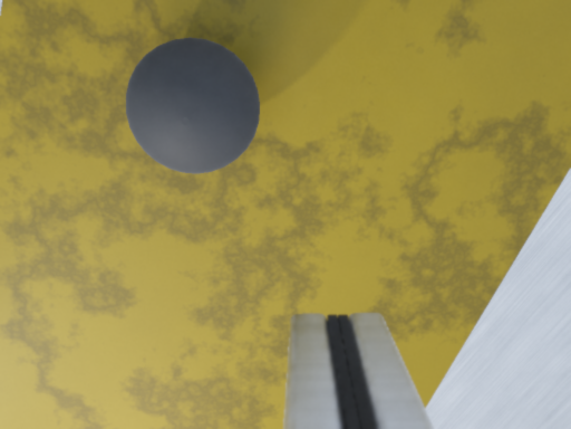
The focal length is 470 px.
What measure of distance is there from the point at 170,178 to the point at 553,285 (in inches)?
6.95

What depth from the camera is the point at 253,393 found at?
230mm

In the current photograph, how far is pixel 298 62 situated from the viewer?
17.1cm

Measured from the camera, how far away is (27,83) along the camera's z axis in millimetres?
168

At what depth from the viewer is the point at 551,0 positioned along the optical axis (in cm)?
16.7

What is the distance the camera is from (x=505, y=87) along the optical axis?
0.178m

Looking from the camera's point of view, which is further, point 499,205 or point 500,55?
point 499,205

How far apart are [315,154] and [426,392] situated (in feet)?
0.448

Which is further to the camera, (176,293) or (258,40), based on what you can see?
(176,293)

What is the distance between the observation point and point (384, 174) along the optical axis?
18.9cm

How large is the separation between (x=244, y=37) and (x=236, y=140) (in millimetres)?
45

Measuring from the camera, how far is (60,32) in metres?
0.163

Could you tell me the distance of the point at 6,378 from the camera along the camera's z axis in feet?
0.715

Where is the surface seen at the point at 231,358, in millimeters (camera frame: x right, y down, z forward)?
(-25, 67, 221)

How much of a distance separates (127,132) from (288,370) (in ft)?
0.429

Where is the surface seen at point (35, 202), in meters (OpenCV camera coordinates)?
(-0.099, -0.005, 0.186)

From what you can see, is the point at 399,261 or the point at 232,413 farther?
the point at 232,413
